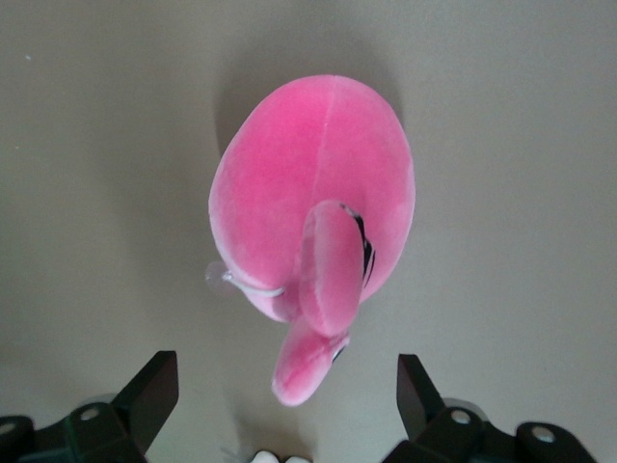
Distance of the spot at (x=53, y=444) from the lens? Tell me briefly.
=> Looks like 4.0in.
Distance of the spot at (x=92, y=394) from the lens? Tell me briefly.
=> Looks like 21.4in.
Distance of the spot at (x=152, y=55) from the lens? Tell me briefly.
=> Looks like 11.5in.
Distance of the spot at (x=410, y=78) from the lens? Tell me briefly.
=> Looks like 10.9in.
